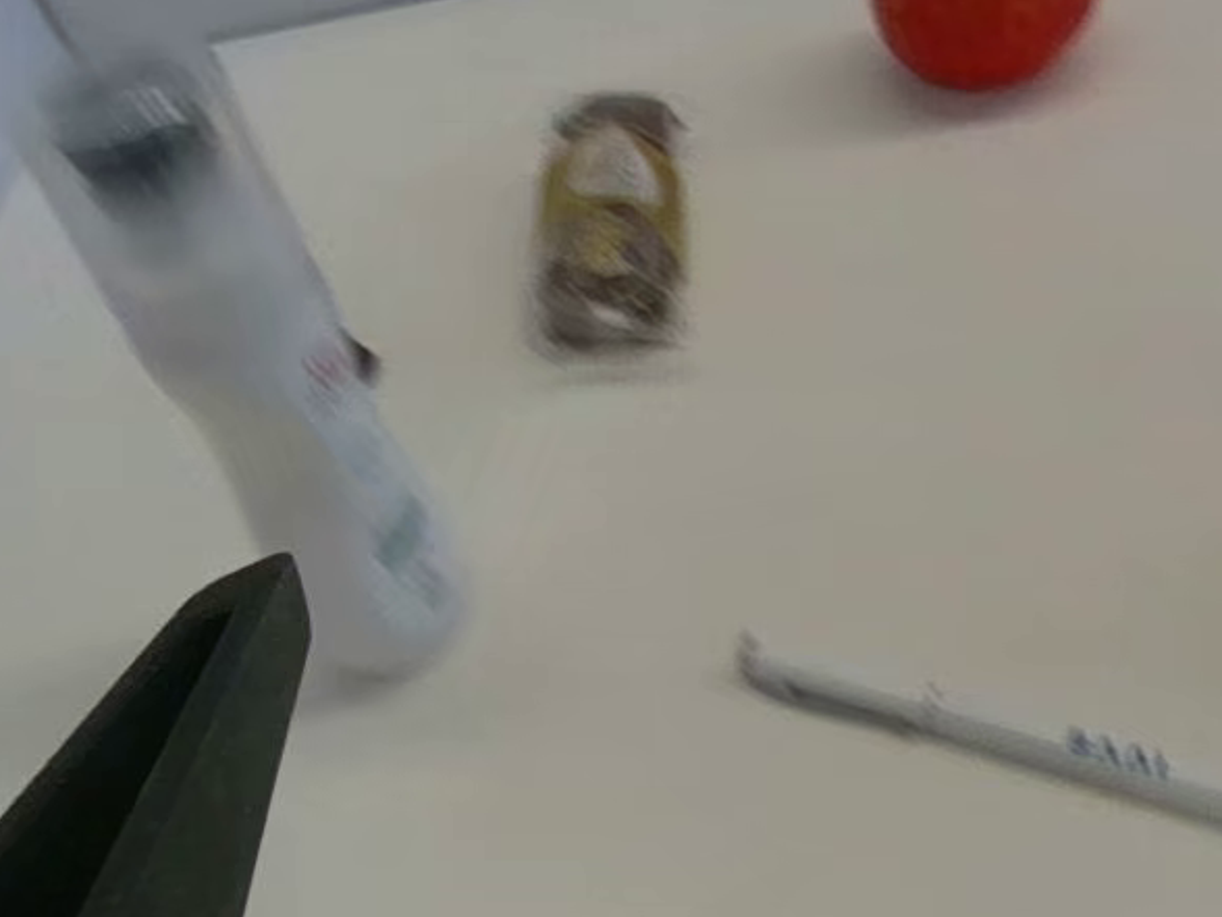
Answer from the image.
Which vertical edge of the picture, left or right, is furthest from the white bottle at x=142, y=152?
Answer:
Right
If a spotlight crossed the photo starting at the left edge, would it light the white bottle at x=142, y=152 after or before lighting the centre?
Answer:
Before
